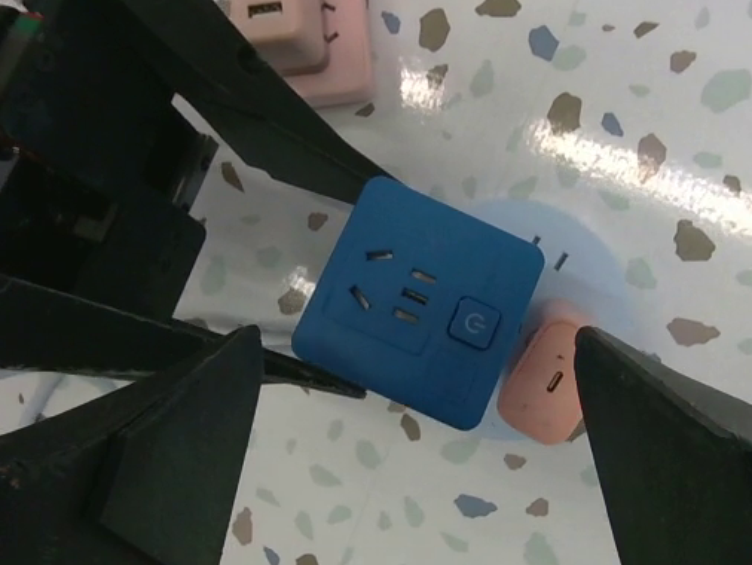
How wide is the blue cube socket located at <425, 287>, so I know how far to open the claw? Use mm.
Approximately 59 mm.
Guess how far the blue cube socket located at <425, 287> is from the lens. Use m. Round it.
Looks like 0.17 m.
